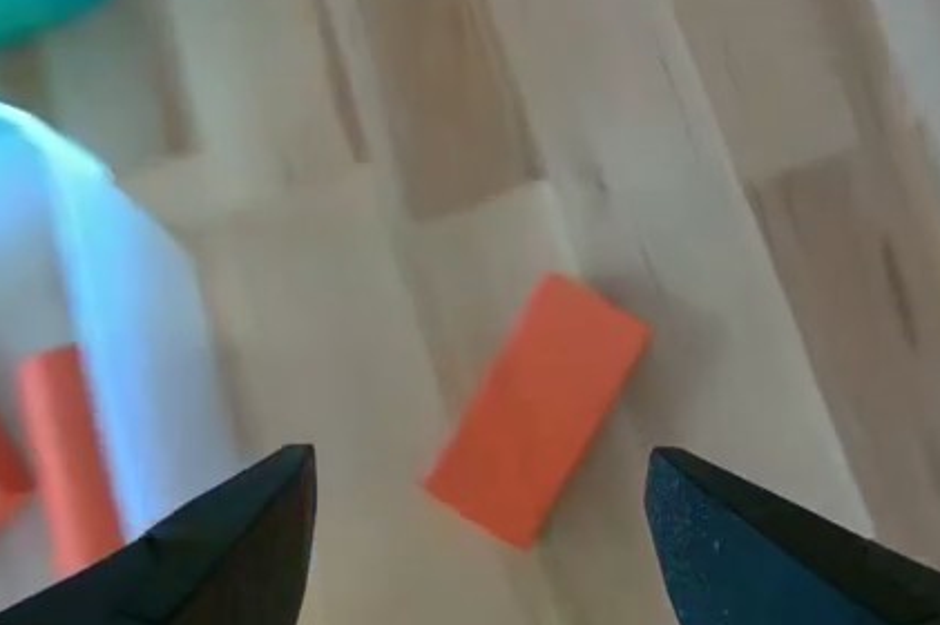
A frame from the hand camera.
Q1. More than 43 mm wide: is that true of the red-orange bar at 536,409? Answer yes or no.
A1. no

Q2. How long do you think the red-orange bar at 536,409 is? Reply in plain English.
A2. It comes to about 60 mm.

